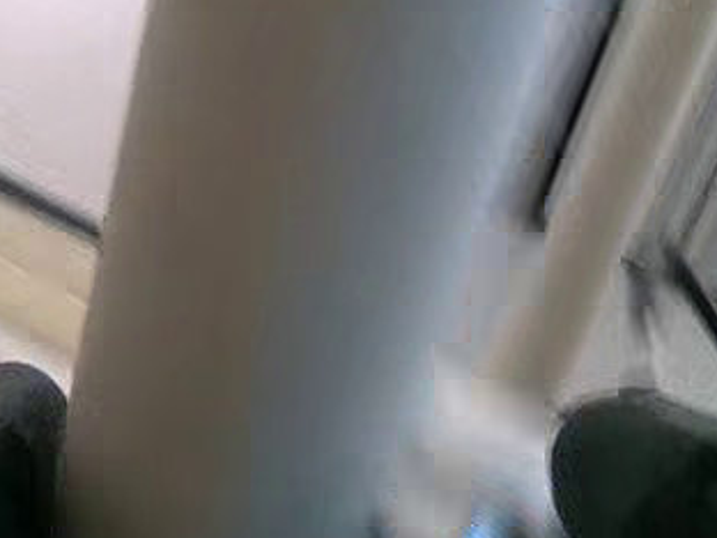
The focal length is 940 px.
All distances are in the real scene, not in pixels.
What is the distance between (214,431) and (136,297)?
0.012 meters

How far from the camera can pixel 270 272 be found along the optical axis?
0.213 feet

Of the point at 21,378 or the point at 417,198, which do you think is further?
the point at 21,378

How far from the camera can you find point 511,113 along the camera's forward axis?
0.217 feet

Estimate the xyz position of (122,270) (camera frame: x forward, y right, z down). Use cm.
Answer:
(7.0, -1.8, 0.0)

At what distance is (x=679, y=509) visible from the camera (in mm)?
80

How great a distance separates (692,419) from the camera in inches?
3.31

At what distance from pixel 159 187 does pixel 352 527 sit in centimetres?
3.2

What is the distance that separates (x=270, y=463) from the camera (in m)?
0.071

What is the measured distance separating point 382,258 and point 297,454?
0.056 ft

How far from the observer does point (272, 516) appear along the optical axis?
0.241 feet

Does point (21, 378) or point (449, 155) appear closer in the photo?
point (449, 155)

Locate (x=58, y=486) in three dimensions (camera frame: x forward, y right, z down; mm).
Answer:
(82, -27, 19)

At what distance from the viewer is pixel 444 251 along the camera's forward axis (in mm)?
69

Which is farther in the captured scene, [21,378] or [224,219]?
[21,378]

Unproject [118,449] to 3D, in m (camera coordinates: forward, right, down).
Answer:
(0.073, -0.019, 0.014)

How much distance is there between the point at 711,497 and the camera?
77mm

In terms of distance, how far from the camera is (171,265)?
0.067 m
